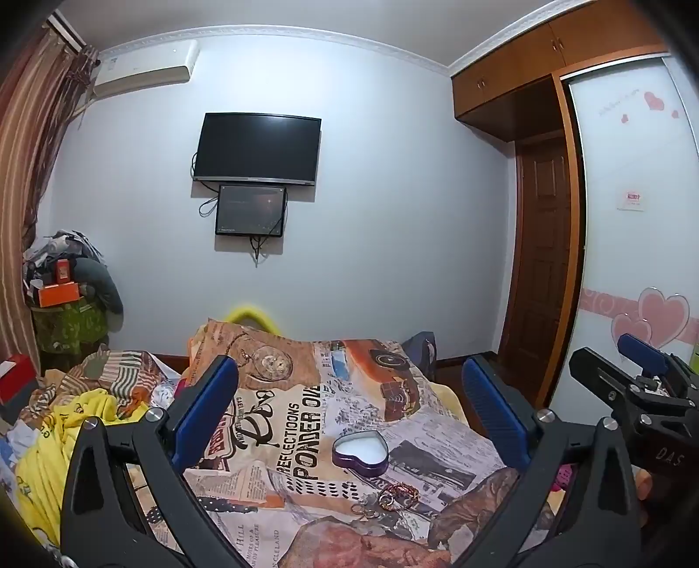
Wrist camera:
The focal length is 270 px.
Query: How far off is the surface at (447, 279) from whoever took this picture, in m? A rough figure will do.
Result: That's 1.9 m.
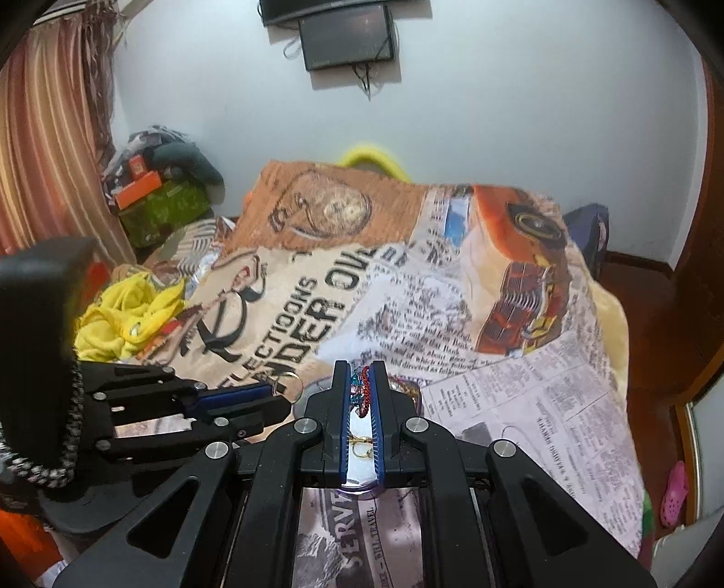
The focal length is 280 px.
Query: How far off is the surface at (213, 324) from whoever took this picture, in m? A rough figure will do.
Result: That's 0.3 m.
